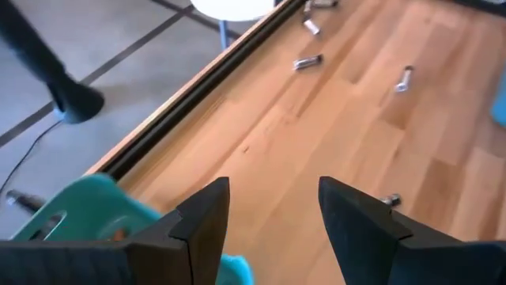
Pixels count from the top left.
What two moves in the plane at right angles to the fingers would put the TCP in line with the black-and-copper battery at pixel (303, 63)?
Options: 6.9 centimeters to the left, then 3.6 centimeters down | 6.9 centimeters to the right, then 3.6 centimeters down | 6.9 centimeters to the left, then 3.6 centimeters up | 6.9 centimeters to the right, then 3.6 centimeters up
=> 6.9 centimeters to the right, then 3.6 centimeters up
Estimate how far from the lens the black-and-copper battery at pixel (303, 63) is.
Options: 10.7 centimeters | 42.6 centimeters | 21.3 centimeters | 5.3 centimeters
=> 42.6 centimeters
